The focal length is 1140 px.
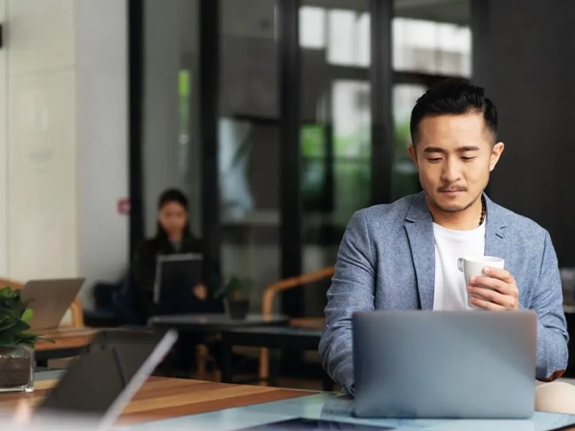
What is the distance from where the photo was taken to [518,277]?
2.57 meters

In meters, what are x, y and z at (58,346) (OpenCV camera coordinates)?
(-0.72, 0.41, 3.57)

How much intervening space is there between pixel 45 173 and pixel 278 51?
7.57ft

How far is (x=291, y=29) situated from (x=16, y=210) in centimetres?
261

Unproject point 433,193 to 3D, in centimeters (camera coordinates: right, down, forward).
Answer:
(33, -5, 257)

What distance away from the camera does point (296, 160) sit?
6900mm

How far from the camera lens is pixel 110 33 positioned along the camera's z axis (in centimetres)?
566

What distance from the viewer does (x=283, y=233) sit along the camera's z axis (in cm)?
693

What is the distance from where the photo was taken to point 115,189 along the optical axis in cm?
579

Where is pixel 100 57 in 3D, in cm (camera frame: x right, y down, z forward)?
(-93, -78, 563)

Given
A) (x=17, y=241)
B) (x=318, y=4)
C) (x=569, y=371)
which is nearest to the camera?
(x=17, y=241)

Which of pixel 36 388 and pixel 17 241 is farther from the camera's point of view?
pixel 17 241

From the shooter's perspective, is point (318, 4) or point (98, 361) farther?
point (318, 4)

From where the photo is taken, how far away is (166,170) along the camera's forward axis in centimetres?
694

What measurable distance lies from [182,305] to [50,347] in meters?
2.60

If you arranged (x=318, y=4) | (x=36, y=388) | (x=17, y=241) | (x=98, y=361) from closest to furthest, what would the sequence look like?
(x=98, y=361), (x=36, y=388), (x=17, y=241), (x=318, y=4)

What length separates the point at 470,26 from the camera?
20.0 feet

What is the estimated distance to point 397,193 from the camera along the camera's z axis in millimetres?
6461

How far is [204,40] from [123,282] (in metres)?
1.99

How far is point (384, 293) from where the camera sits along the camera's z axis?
257 cm

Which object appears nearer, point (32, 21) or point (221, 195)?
point (32, 21)

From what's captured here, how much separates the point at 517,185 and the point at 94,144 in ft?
7.12

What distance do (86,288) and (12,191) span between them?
81 cm
